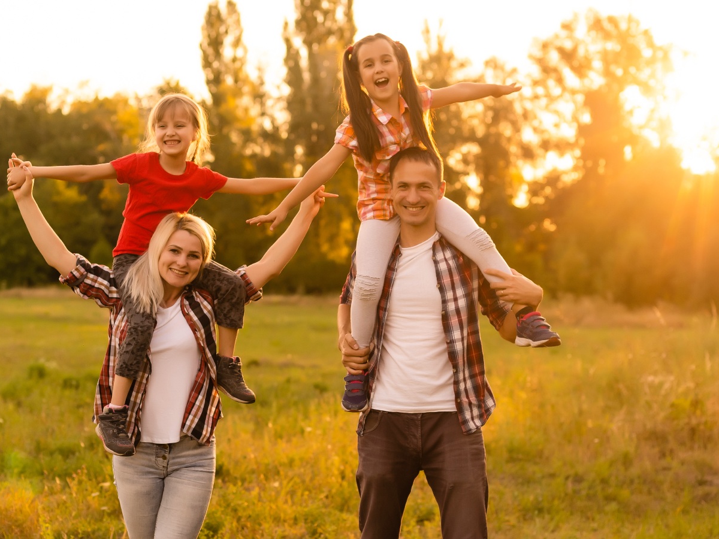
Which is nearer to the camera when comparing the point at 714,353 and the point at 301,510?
the point at 301,510

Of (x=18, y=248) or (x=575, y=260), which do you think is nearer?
(x=575, y=260)

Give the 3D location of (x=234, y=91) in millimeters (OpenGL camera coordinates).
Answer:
(-6624, 9421, -42827)

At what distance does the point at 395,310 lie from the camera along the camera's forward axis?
3655 mm

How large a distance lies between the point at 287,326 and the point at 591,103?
21849 millimetres

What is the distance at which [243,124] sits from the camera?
4216cm

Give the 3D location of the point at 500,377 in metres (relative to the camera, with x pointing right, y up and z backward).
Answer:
(2.16, -1.65, -12.35)

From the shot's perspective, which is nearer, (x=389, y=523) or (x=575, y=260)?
(x=389, y=523)

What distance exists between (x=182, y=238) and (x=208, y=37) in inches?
1724

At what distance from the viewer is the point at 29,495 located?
593cm

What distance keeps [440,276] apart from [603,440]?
5179mm

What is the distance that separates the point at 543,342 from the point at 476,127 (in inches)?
1551

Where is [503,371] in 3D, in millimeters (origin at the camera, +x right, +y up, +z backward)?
(2375, -1681, -13318)

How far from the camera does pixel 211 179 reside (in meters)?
4.03

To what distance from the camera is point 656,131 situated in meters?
37.3

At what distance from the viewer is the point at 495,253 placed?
3.76m

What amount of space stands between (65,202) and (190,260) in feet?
139

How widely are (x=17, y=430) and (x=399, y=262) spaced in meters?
6.57

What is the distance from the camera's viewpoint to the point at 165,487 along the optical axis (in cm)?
363

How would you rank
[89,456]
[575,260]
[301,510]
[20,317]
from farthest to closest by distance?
[575,260], [20,317], [89,456], [301,510]

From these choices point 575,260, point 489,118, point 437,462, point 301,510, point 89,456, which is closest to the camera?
point 437,462

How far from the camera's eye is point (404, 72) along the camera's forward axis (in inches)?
159

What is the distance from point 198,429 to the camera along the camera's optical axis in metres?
3.58
